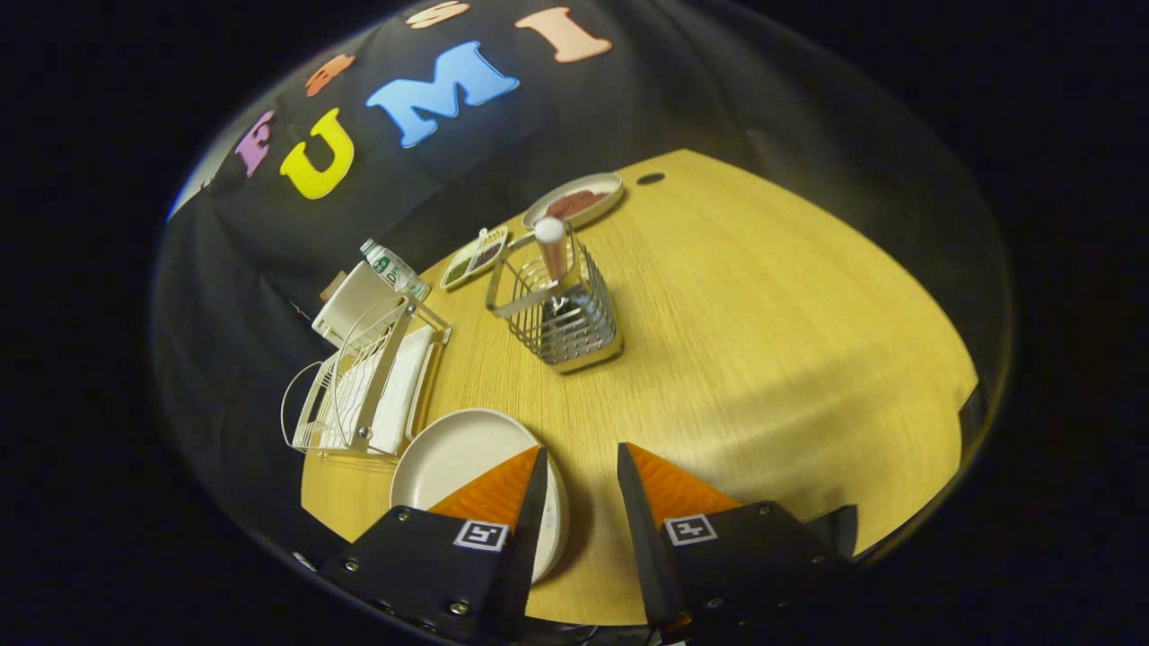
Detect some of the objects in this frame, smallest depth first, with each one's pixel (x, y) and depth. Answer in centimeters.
1. white dish rack: [365, 398]; 24.4 cm
2. white round plate: [459, 447]; 24.8 cm
3. white round plate: [611, 184]; 50.2 cm
4. white container: [362, 295]; 53.1 cm
5. clear plastic bottle: [402, 278]; 53.9 cm
6. white container: [478, 257]; 54.7 cm

